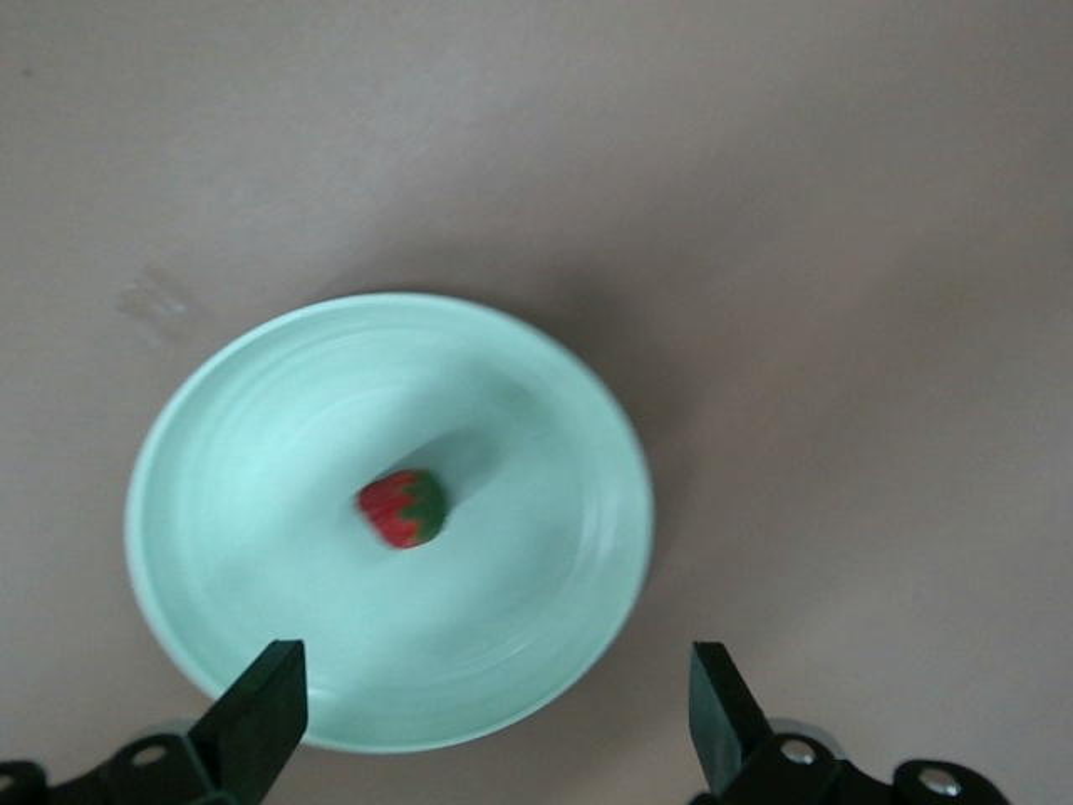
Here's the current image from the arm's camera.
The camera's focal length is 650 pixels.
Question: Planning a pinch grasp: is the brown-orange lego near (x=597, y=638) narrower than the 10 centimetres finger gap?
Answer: I don't see a brown-orange lego.

